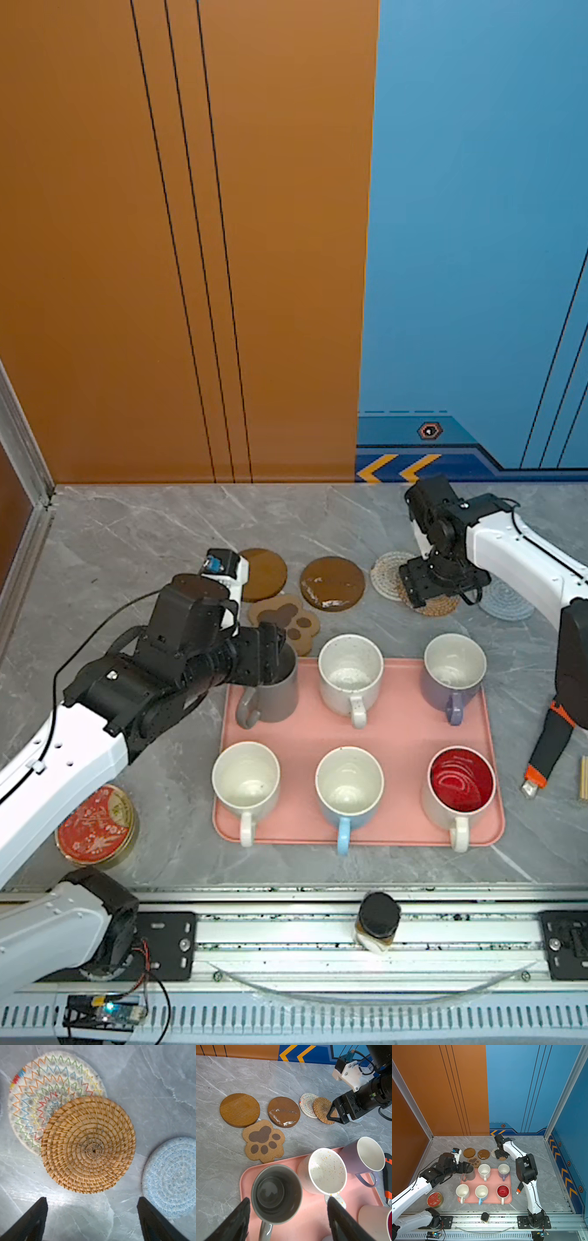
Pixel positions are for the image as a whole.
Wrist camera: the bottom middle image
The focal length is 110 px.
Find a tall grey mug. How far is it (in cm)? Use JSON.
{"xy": [276, 1194], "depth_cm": 26.9}
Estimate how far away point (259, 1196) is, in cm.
25.4
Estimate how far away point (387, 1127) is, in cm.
48.6
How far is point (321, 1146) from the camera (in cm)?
36.3
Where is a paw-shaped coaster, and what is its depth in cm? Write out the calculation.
Location: (263, 1141)
Edges: (261, 1120), (267, 1162)
Size in the image = √((267 − 261)² + (1162 − 1120)²) = 42 px
True size ≈ 11.9 cm
Depth = focal length × true size ÷ size in the image = 110 × 11.9 ÷ 42 = 31.2 cm
